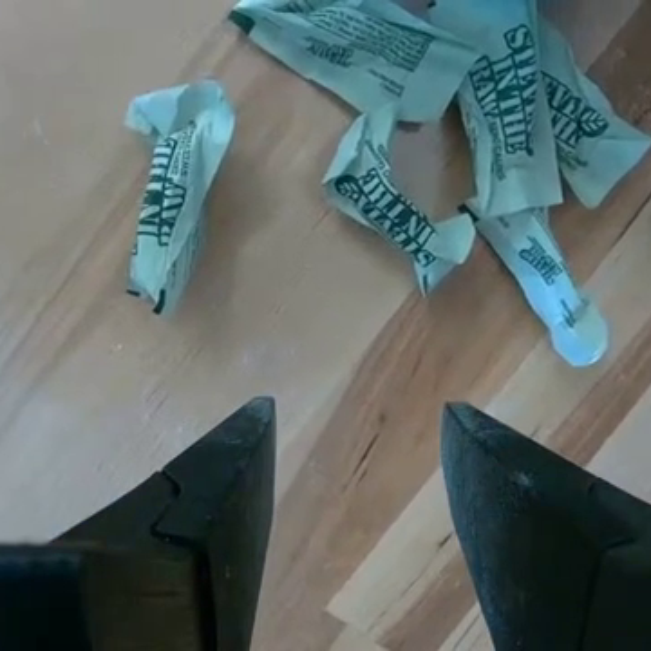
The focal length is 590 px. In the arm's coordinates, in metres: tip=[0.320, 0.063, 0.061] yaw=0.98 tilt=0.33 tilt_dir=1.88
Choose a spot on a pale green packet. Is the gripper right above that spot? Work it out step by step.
Pale green packet: pixel (183, 118)
Where the gripper would land: (303, 375)
Gap right in the image ~ -0.033 m
Gap up in the image ~ 0.068 m
Image right, in the arm's axes = (cos(yaw), sin(yaw)) = (cos(0.98), sin(0.98)) = (0.557, 0.830)
Image up, in the arm's axes = (-sin(yaw), cos(yaw)) = (-0.830, 0.557)
Move = gap right * image right + gap up * image up = -0.033 * (0.557, 0.830) + 0.068 * (-0.830, 0.557) = (-0.075, 0.010) m
Target = tip + move = (0.320, 0.063) + (-0.075, 0.010) = (0.245, 0.073) m
Distance to move = sqrt((-0.075)**2 + 0.010**2) = 0.076 m
Lined up (within 0.02 m)? 0.076 >= 0.02, so no
